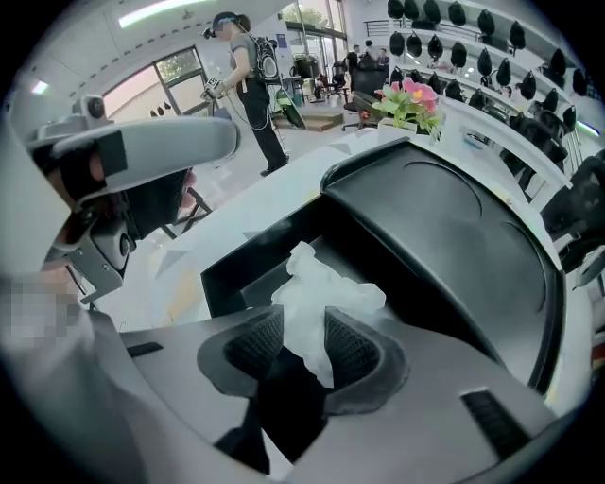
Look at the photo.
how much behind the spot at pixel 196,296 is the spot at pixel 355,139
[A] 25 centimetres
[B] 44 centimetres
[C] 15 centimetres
C
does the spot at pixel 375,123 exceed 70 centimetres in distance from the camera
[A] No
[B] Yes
B
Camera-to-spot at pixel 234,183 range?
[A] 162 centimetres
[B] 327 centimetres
A
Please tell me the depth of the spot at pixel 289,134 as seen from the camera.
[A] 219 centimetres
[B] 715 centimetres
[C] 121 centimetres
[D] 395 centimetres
A
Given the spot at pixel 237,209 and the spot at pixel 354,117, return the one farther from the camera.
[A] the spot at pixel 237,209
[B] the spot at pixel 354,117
B
